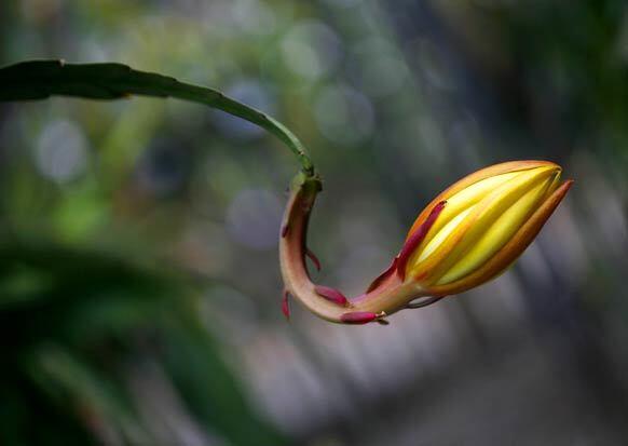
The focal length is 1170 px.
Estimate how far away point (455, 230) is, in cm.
33.9
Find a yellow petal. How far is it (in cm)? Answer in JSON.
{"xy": [478, 224], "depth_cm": 33.8}
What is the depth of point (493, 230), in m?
0.338
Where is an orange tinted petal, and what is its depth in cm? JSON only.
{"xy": [508, 247], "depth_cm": 33.5}
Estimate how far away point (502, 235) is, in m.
0.336
